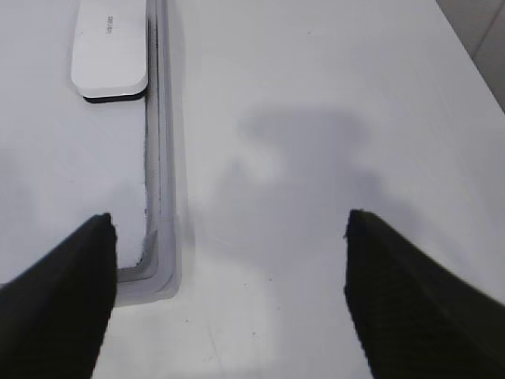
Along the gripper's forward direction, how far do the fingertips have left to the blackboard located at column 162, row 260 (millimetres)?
146 millimetres
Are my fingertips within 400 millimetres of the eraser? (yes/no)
yes
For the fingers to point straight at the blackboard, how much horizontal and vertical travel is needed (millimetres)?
left by 42 millimetres and down by 122 millimetres
